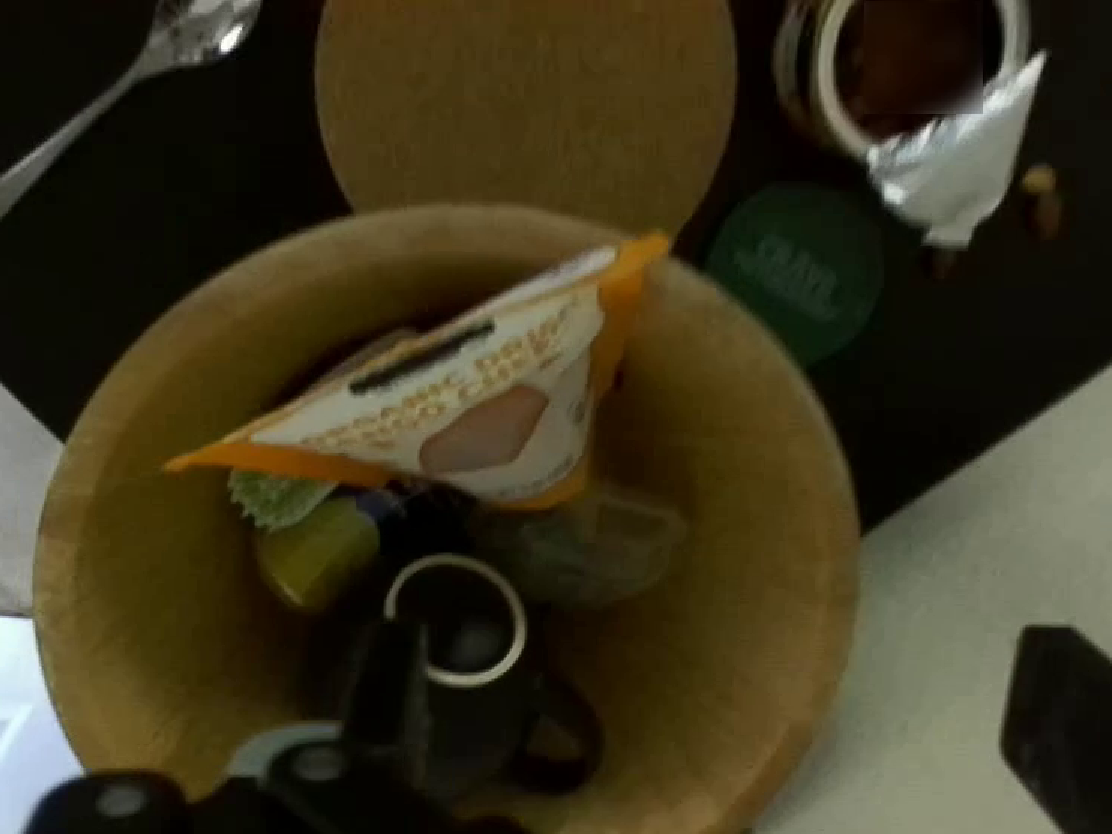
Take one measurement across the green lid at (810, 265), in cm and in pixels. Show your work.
True size ≈ 8.6 cm
Endpoints: (746, 202), (867, 321)
Size in the image = √((867 − 746)² + (321 − 202)²) = 170 px
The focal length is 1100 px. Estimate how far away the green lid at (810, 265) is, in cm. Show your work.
Depth = focal length × true size ÷ size in the image = 1100 × 8.6 ÷ 170 = 55.6 cm
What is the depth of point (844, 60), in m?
0.468
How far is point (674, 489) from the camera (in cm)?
50.1
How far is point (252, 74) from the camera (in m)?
0.478
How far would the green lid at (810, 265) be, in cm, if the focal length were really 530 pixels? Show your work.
Depth = focal length × true size ÷ size in the image = 530 × 8.6 ÷ 170 = 26.8 cm
